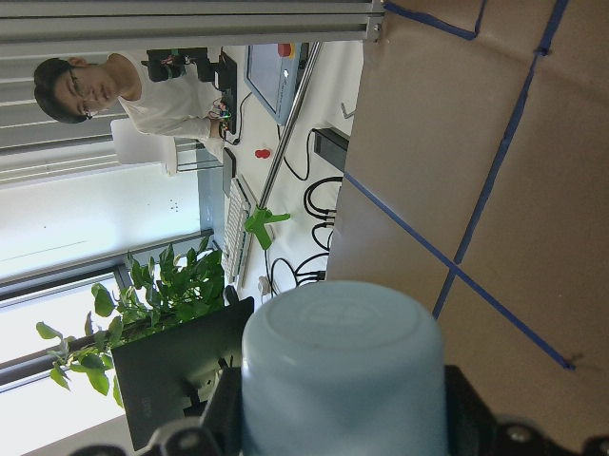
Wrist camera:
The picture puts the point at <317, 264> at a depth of 93.3 centimeters.
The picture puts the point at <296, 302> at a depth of 13.2 centimeters.
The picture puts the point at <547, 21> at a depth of 37.5 centimeters.
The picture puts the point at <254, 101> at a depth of 107.5 centimeters.
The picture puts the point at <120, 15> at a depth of 39.1 centimeters.
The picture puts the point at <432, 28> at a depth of 47.9 centimeters.
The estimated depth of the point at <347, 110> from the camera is 76.2 centimeters.
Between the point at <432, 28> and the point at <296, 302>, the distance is 44.4 centimeters.
